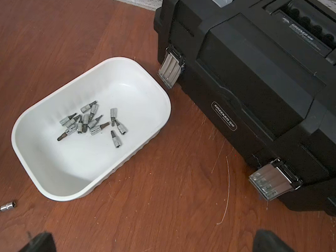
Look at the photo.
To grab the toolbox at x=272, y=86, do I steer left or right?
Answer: right
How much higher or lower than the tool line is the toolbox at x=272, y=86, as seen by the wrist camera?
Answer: 0.4 inches up
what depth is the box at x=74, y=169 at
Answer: approximately 14.7 inches
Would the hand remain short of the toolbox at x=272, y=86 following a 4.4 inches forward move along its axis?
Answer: yes
